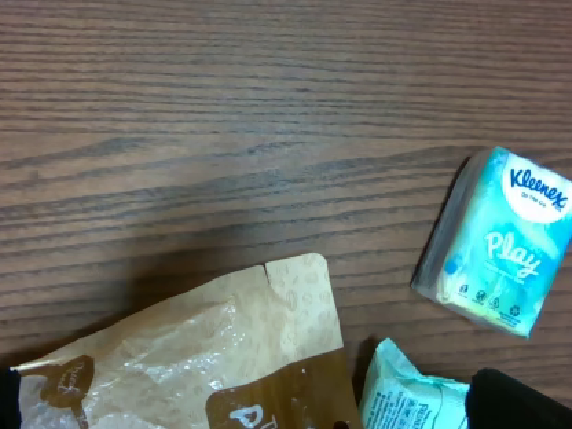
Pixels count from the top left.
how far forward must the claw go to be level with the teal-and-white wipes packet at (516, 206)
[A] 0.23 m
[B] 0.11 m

B

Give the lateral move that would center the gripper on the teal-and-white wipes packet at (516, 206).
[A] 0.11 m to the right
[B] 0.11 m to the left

A

